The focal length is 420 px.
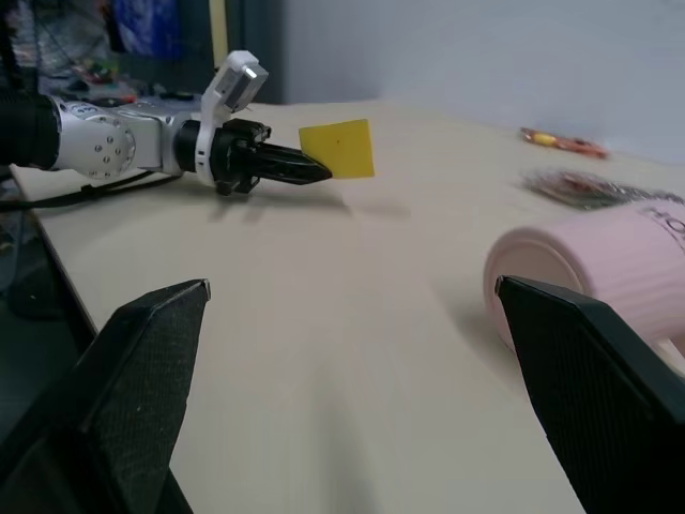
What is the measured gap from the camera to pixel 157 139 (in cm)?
38.7

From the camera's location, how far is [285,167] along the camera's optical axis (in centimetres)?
38.1

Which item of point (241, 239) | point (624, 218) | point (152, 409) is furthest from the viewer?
point (241, 239)

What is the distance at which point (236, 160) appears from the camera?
0.379 m

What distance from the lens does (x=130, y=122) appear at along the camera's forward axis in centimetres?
36.7

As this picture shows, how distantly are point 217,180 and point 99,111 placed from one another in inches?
4.30

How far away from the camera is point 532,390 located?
87 millimetres

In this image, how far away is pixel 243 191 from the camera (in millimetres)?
404

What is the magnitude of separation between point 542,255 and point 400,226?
18.2 centimetres

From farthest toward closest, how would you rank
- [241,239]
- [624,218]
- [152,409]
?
1. [241,239]
2. [624,218]
3. [152,409]

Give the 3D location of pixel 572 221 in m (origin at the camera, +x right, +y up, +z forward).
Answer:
(0.112, 0.017, 0.201)

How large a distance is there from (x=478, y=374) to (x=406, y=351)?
3.9cm

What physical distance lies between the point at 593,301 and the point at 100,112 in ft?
1.267

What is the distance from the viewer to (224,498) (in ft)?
0.515

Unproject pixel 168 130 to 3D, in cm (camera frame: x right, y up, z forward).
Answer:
(-15.4, 11.6, 38.5)

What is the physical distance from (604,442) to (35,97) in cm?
40.0

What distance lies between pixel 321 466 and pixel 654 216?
0.636 feet

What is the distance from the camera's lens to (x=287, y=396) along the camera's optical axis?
0.203 meters

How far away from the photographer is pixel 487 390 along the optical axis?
210 millimetres

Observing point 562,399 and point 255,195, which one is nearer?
point 562,399

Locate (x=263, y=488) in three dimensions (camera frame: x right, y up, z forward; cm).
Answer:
(-2.8, -9.0, 16.1)

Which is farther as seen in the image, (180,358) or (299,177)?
(299,177)

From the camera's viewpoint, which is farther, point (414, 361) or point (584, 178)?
point (584, 178)
